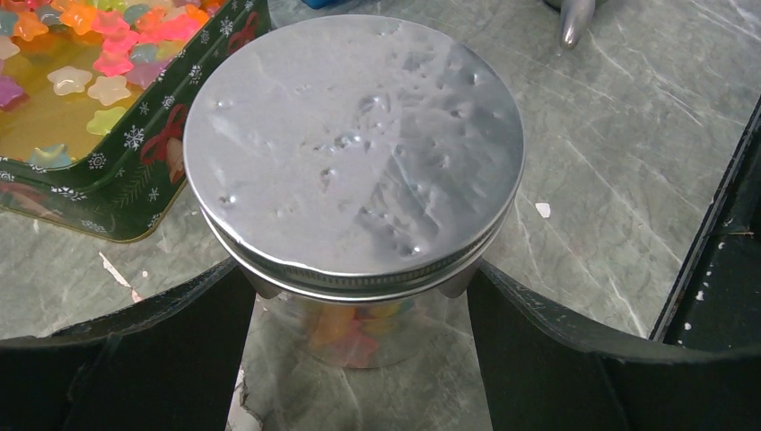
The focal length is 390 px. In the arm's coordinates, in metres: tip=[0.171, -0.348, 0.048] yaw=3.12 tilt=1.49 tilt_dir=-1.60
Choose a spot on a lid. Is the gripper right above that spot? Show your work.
Lid: pixel (355, 130)
Spot straight below the gripper: (363, 263)
Offset right in the picture: about -0.007 m
Offset up in the picture: about -0.001 m
Picture right, in the arm's axes = (cos(yaw), sin(yaw)) = (cos(3.12), sin(3.12)) = (-1.000, 0.022)
Picture up, in the arm's axes = (-sin(yaw), cos(yaw)) = (-0.022, -1.000)
Move = offset right * picture right + offset up * picture up = -0.007 * (-1.000, 0.022) + (-0.001) * (-0.022, -1.000) = (0.007, 0.001) m
New position = tip + move = (0.171, -0.348) + (0.007, 0.001) = (0.178, -0.347) m
Distance to move = sqrt(0.007^2 + 0.001^2) = 0.007 m
Lined up (within 0.02 m)? 0.007 < 0.02, so yes
